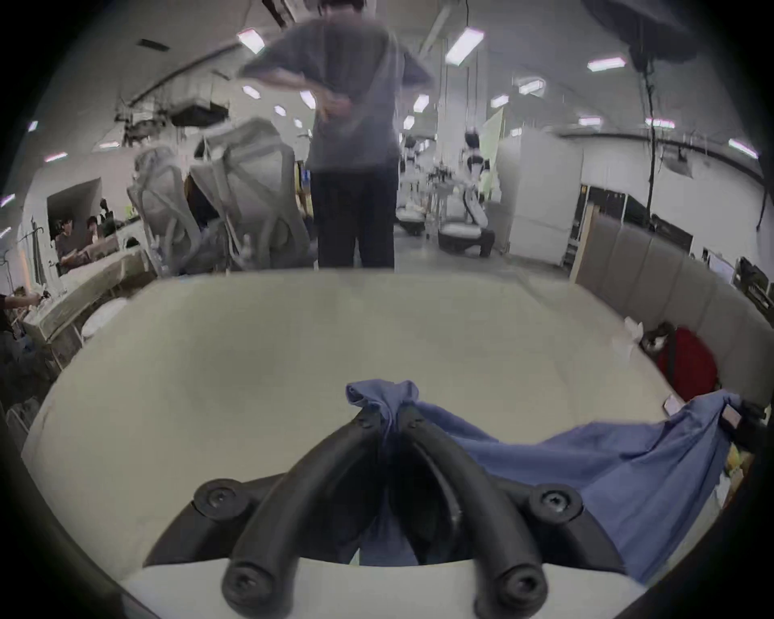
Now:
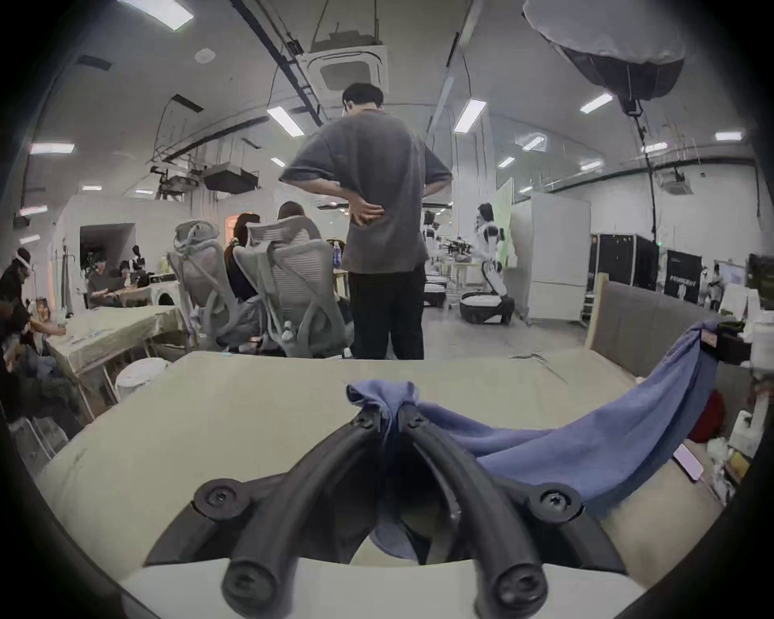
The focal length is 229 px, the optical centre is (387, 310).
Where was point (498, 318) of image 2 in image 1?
[478, 249]
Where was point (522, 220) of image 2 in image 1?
[509, 154]
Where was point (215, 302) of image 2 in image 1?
[175, 230]
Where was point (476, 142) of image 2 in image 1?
[468, 75]
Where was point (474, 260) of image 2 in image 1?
[456, 189]
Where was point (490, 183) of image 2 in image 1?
[480, 118]
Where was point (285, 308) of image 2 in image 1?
[243, 222]
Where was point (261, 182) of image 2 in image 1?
[231, 113]
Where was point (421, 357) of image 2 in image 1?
[391, 266]
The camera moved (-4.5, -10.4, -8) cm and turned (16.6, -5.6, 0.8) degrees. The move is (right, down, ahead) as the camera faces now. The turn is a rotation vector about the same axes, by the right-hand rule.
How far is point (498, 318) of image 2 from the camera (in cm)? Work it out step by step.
Match in image 1: (478, 249)
Lens distortion: too large to triangulate
Depth by eye ≈ 270.9 cm
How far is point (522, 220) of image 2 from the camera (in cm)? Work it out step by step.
Match in image 1: (509, 154)
Lens distortion: too large to triangulate
Depth by eye ≈ 280.9 cm
